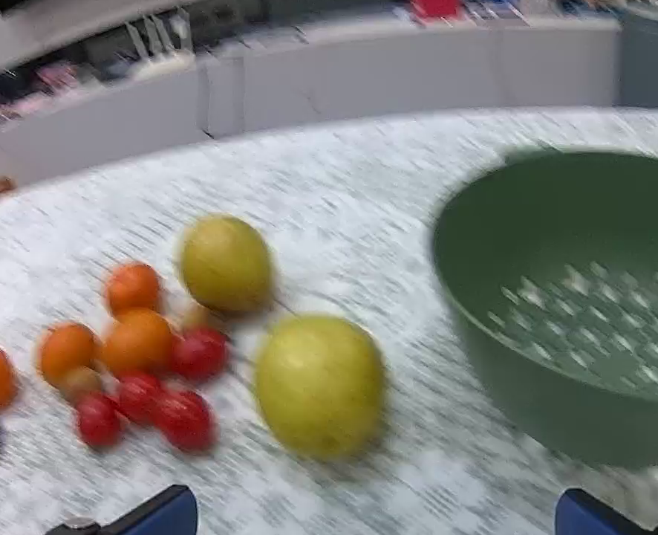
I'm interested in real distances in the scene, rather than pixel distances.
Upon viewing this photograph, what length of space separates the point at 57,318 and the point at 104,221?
0.507 feet

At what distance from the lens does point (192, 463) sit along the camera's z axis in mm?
273

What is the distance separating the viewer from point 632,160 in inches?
11.42

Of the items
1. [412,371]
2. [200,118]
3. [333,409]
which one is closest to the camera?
[333,409]

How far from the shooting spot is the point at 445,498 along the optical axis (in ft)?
0.75

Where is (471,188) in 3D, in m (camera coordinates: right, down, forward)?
(0.075, -0.043, 0.288)

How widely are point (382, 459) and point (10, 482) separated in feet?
0.75

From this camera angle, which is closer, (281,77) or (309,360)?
(309,360)

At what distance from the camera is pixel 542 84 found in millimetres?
1521

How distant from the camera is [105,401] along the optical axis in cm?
29.3

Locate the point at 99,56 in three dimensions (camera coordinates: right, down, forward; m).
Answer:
(-0.853, -0.811, 1.853)

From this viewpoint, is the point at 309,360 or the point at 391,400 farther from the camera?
the point at 391,400

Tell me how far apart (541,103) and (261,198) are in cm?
133.8

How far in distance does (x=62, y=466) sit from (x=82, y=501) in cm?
3.5

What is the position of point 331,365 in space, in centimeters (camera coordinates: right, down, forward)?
(0.1, 4.2, 23.6)

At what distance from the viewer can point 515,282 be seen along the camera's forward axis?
319 mm

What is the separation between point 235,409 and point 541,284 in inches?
7.74

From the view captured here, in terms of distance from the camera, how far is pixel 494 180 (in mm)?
297

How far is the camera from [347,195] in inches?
18.70

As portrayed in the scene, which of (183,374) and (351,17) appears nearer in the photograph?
(183,374)

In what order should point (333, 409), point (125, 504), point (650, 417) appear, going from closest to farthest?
point (650, 417)
point (333, 409)
point (125, 504)

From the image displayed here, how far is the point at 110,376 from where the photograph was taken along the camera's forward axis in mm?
336

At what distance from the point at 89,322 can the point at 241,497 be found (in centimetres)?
21.8
